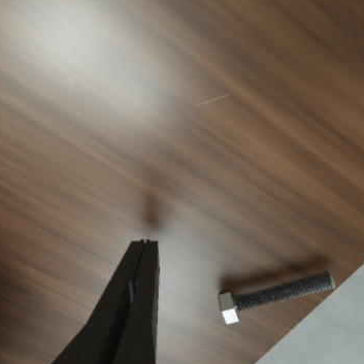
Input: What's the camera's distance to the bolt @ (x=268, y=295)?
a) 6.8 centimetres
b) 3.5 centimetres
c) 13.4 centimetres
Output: c)
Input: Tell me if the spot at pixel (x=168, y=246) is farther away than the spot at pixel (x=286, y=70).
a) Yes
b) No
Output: a)
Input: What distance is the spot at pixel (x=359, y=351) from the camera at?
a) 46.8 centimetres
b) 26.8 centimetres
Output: a)
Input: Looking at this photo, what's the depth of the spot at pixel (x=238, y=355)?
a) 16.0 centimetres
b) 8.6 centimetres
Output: a)
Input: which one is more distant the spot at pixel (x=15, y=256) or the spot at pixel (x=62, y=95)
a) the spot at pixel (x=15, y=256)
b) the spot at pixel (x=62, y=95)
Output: a)
